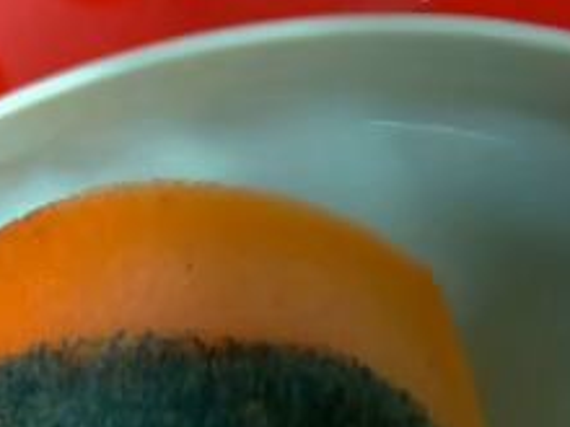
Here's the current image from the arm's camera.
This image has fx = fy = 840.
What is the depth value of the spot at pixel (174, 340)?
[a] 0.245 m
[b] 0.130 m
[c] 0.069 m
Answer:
c
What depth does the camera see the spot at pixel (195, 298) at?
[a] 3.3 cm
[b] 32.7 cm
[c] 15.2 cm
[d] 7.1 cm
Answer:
d
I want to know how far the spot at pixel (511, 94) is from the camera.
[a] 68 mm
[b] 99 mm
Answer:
b
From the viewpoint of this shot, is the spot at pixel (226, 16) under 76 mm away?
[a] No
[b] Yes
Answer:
a
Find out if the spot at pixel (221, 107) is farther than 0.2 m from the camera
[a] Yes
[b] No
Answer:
b
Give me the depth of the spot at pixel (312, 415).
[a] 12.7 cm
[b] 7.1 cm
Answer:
b
